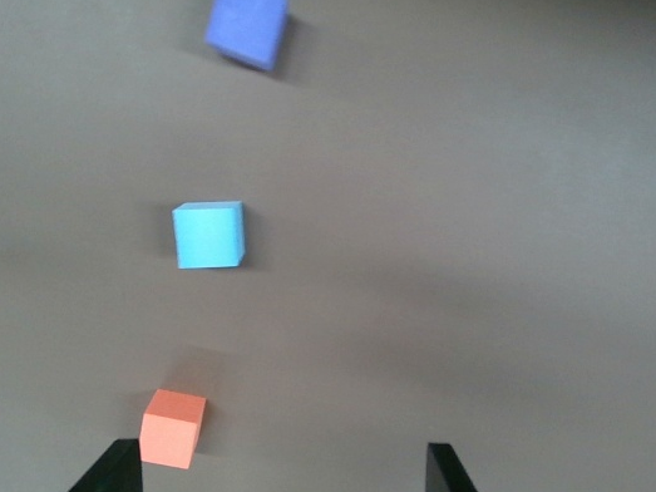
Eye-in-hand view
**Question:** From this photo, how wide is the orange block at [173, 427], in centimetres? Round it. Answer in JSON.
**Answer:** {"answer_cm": 7}

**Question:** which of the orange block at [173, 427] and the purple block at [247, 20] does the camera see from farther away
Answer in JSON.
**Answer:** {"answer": "orange block"}

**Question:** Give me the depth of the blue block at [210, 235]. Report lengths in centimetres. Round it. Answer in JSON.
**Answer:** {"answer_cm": 49}

